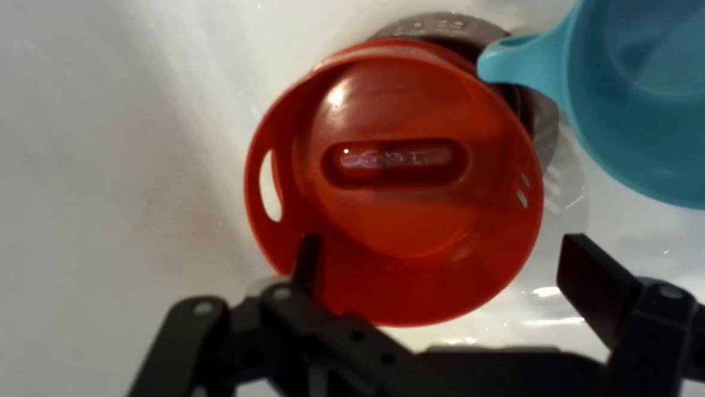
Prompt: Identify the one closer to the camera: the blue cup @ (x=655, y=126) or the sink @ (x=84, y=162). Use a full sentence.
Response: Of the blue cup @ (x=655, y=126) and the sink @ (x=84, y=162), the camera is closer to the blue cup.

Prompt: Identify the one closer to the camera: the red lid @ (x=396, y=206) or the drain @ (x=438, y=25). Use a full sentence.
Response: Of the red lid @ (x=396, y=206) and the drain @ (x=438, y=25), the camera is closer to the drain.

Prompt: Identify the one closer to the camera: point (x=469, y=282) or point (x=439, y=343). Use a full sentence.
Response: Of point (x=469, y=282) and point (x=439, y=343), the camera is closer to point (x=469, y=282).

Prompt: Identify the one closer to the camera: point (x=183, y=9) or point (x=510, y=276). Use a full sentence.
Response: Of point (x=183, y=9) and point (x=510, y=276), the camera is closer to point (x=510, y=276).

Prompt: distance camera point (x=394, y=93)
Tell me briefly.
Response: The camera's distance to point (x=394, y=93) comes out to 20.8 cm.

Prompt: Give me the range from the camera to point (x=473, y=196). Tell me briefly.
Response: Point (x=473, y=196) lies at roughly 22.0 cm from the camera.

Prompt: Give me the range from the camera to point (x=418, y=130). Use a full sentence.
Response: Relative to the camera, point (x=418, y=130) sits at a depth of 21.4 cm.

